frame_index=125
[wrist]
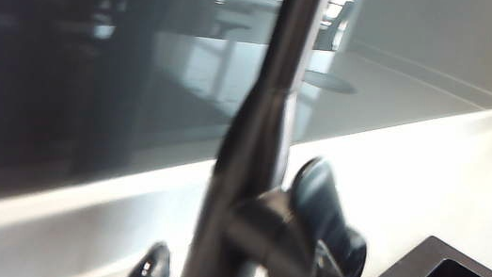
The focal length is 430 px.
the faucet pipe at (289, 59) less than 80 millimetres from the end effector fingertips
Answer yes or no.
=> No.
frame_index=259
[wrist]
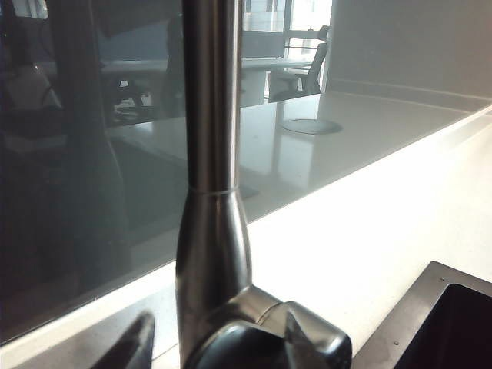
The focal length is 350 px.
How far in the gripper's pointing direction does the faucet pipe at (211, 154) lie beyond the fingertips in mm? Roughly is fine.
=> 79 millimetres.
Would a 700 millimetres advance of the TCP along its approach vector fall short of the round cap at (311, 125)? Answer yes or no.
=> No.
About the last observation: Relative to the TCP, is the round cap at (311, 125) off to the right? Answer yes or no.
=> Yes.
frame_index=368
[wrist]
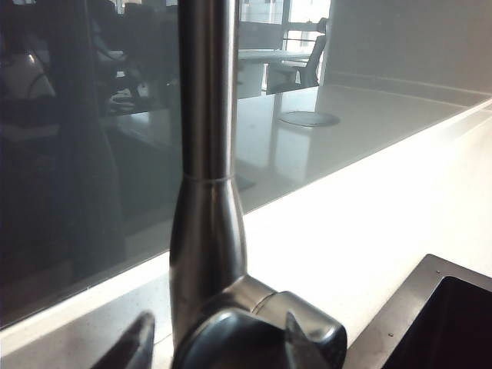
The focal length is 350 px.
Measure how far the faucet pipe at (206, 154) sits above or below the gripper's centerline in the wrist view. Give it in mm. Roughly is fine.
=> Up by 16 millimetres.
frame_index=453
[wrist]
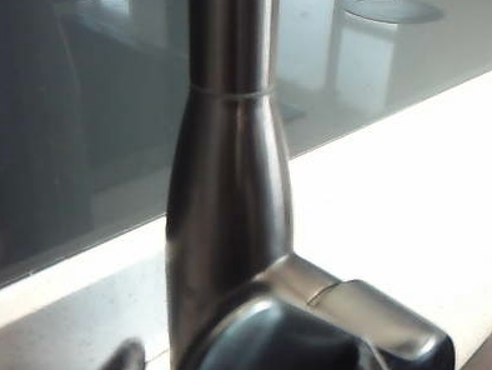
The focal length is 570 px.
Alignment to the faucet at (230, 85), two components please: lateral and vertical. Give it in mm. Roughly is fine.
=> Left by 12 millimetres; up by 15 millimetres.
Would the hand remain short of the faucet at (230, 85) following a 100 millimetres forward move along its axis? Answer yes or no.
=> No.
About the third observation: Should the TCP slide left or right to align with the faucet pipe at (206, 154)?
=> Left.
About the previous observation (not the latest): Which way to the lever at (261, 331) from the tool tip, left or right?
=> Right.
